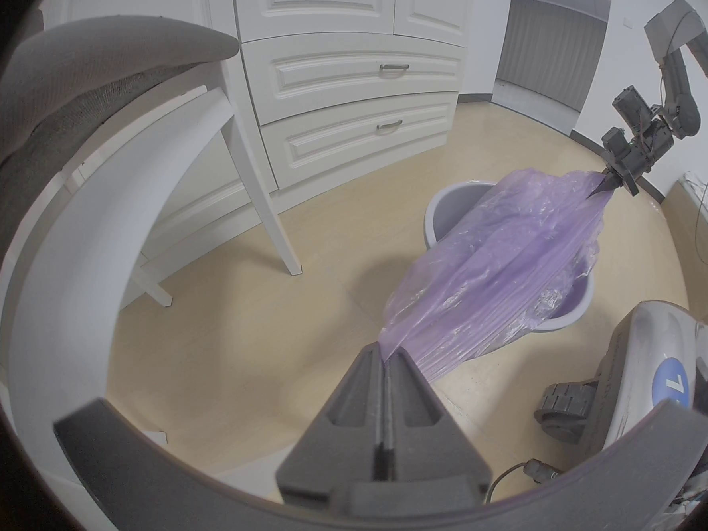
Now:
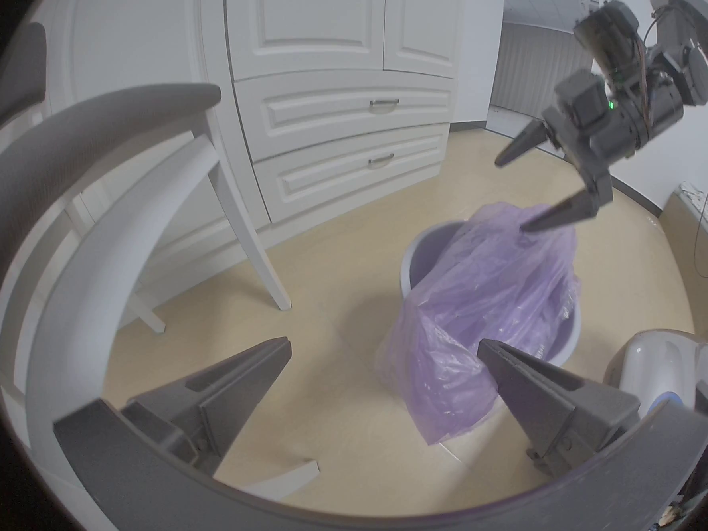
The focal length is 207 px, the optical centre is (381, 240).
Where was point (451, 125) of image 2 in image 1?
[459, 95]
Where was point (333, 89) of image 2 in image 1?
[343, 52]
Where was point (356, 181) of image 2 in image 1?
[364, 147]
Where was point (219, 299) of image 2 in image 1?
[227, 267]
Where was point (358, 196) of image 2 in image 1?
[365, 163]
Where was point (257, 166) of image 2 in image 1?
[264, 130]
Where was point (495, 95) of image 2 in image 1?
[502, 70]
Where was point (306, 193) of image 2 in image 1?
[314, 158]
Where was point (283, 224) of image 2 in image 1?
[291, 190]
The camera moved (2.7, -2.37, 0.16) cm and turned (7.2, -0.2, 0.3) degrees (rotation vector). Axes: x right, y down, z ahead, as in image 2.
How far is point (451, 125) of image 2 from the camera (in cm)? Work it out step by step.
In image 1: (459, 95)
Lens distortion: too large to triangulate
Estimated depth ≈ 168.9 cm
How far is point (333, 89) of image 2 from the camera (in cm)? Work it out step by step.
In image 1: (343, 52)
Lens distortion: too large to triangulate
Estimated depth ≈ 43.6 cm
